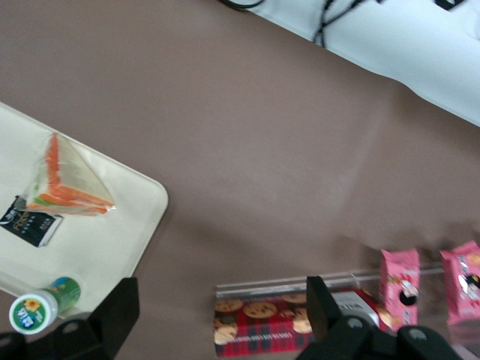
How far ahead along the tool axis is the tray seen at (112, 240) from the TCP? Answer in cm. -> 31.4 centimeters
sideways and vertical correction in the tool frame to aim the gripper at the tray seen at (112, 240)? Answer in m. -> Left by 0.210 meters; down by 0.087 meters
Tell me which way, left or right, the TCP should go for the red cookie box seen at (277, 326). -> Right
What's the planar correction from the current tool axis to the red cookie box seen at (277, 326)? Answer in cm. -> Right by 5.3 centimeters; down by 16.6 centimeters
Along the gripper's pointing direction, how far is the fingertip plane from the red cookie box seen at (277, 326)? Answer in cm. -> 20.2 centimeters
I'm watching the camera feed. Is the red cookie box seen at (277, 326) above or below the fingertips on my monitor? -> Below
